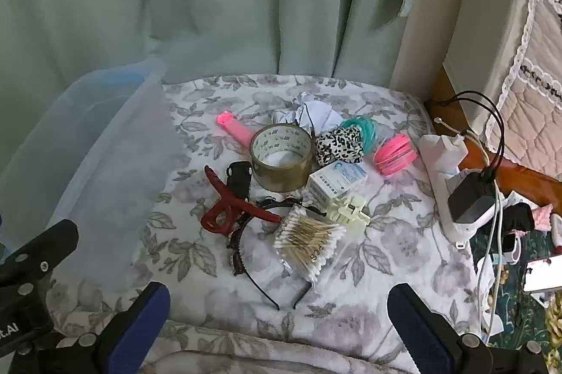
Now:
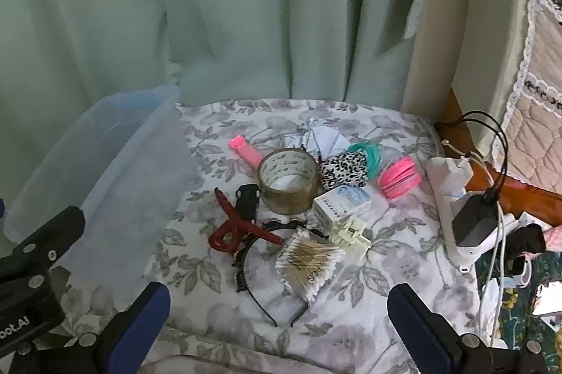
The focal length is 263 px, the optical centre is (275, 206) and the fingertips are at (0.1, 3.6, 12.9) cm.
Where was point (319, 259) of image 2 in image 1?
[320, 237]
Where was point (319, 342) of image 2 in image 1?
[324, 323]
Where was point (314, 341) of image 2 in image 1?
[319, 322]
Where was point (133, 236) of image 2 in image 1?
[118, 221]
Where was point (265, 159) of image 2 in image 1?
[256, 134]
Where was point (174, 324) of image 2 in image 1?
[170, 315]
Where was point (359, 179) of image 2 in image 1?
[356, 155]
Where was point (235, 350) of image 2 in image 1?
[238, 339]
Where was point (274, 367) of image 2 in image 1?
[282, 354]
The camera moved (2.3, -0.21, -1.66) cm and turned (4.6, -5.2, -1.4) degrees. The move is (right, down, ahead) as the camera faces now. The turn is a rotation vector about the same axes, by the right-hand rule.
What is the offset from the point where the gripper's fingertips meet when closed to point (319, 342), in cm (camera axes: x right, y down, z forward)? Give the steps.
Match in image 1: (324, 323)
Lens distortion: noticeable, but triangulation still works here
Without the rotation = (324, 323) rotated by (-4.6, 5.2, 1.4) degrees = (348, 354)
Disparity in x = 348 - 319 = 29 px
Pixels from centre = 348 - 275 = 73 px
Depth = (focal length * move right - pixels from centre * move ahead) / disparity = (263 * 2.3 - 73 * (-1.66)) / 29 = (604.9 - (-121.18)) / 29 = 726.08 / 29 = 25.0 cm
Right of the camera: about 4.6 cm
Down from the camera: about 14.4 cm
Offset = (right, down, depth) - fingertips = (4.6, 14.4, 25.0) - (0.1, 3.6, 12.9) = (4.5, 10.8, 12.1) cm
Between the fingers? no
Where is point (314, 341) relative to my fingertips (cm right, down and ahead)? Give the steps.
Match in image 1: (319, 322)
Lens distortion: noticeable, but triangulation still works here
Without the rotation = (319, 322) rotated by (-4.6, 5.2, 1.4) degrees = (343, 352)
Disparity in x = 343 - 314 = 29 px
Pixels from centre = 343 - 275 = 68 px
Depth = (focal length * move right - pixels from centre * move ahead) / disparity = (263 * 2.3 - 68 * (-1.66)) / 29 = (604.9 - (-112.88)) / 29 = 717.78 / 29 = 24.8 cm
Right of the camera: about 4.1 cm
Down from the camera: about 14.2 cm
Offset = (right, down, depth) - fingertips = (4.1, 14.2, 24.8) - (0.1, 3.6, 12.9) = (4.0, 10.6, 11.9) cm
Between the fingers? no
